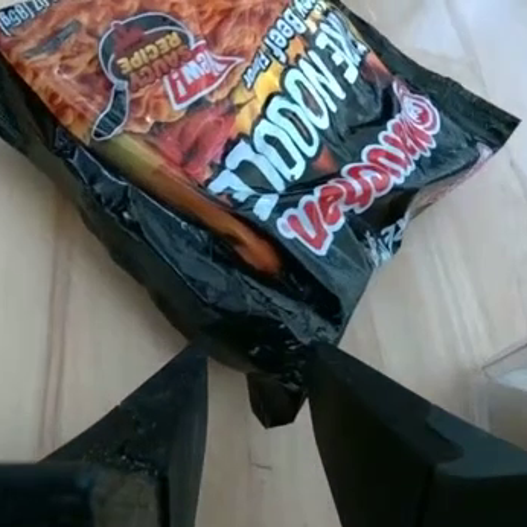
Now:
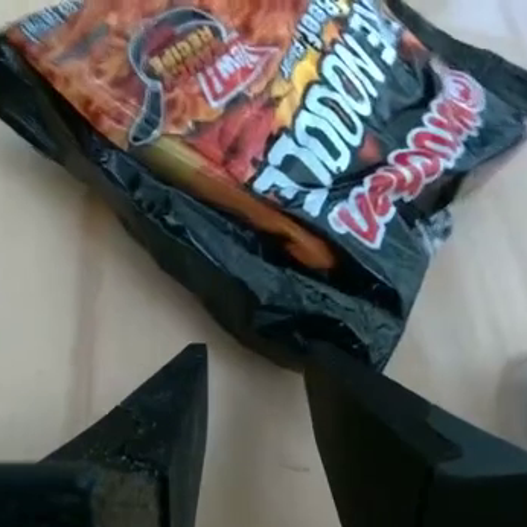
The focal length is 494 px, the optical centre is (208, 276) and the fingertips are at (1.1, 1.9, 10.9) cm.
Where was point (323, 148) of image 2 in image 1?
[279, 156]
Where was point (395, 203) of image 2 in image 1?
[345, 213]
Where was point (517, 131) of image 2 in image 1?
[469, 155]
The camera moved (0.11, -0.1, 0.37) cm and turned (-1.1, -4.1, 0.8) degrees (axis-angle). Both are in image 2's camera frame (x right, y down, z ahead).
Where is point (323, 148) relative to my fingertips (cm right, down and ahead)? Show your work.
In image 1: (279, 156)
Lens distortion: small
With the camera's turn undone = (279, 156) rotated by (1.1, 4.1, -0.8) degrees = (314, 143)
Shift in x = 314 - 323 = -9 px, too small to triangulate
Depth by eye ≈ 11.6 cm
Right of the camera = (x - centre x) × depth / focal length = (323 - 208) × 11.6 / 494 = 2.7 cm
Down from the camera = (y - centre y) × depth / focal length = (148 - 276) × 11.6 / 494 = -3.0 cm
From the fingertips = (right, down, depth) - fingertips = (2.7, -3.0, 11.6) - (1.1, 1.9, 10.9) = (1.6, -4.9, 0.7) cm
Between the fingers? no
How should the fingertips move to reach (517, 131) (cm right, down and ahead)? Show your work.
In image 1: (469, 155)
Lens distortion: small
With the camera's turn undone = (469, 155) rotated by (1.1, 4.1, -0.8) degrees = (516, 136)
Shift in y = 136 - 131 = 5 px, too small to triangulate
Depth by eye ≈ 14.3 cm
Right of the camera = (x - centre x) × depth / focal length = (517 - 208) × 14.3 / 494 = 8.9 cm
Down from the camera = (y - centre y) × depth / focal length = (131 - 276) × 14.3 / 494 = -4.2 cm
From the fingertips = (right, down, depth) - fingertips = (8.9, -4.2, 14.3) - (1.1, 1.9, 10.9) = (7.8, -6.1, 3.4) cm
Between the fingers? no
